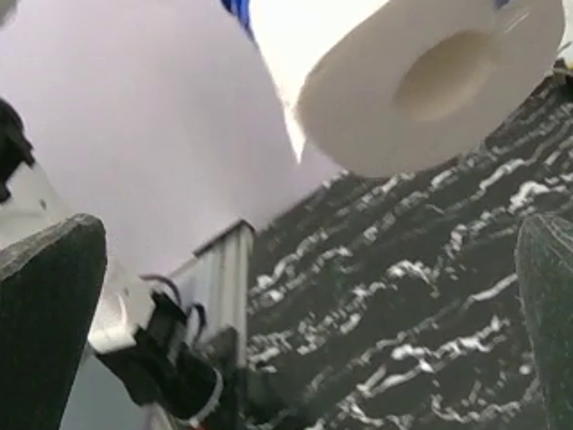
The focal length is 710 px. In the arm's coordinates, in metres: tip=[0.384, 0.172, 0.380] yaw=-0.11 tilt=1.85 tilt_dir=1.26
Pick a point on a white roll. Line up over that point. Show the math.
White roll: pixel (405, 20)
Going straight down, the gripper lands: below the picture
Gap right in the picture ≈ 0.029 m
Gap up in the picture ≈ 0.093 m
Picture right, in the arm's axes = (cos(yaw), sin(yaw)) = (cos(-0.11), sin(-0.11)) = (0.994, -0.110)
Picture up, in the arm's axes = (-sin(yaw), cos(yaw)) = (0.110, 0.994)
Move = gap right * picture right + gap up * picture up = 0.029 * (0.994, -0.110) + 0.093 * (0.110, 0.994) = (0.039, 0.089) m
Goal = tip + move = (0.384, 0.172) + (0.039, 0.089) = (0.423, 0.261) m
Distance to move = sqrt(0.039^2 + 0.089^2) = 0.097 m
Lined up already (within 0.02 m)? 0.097 >= 0.02, so no
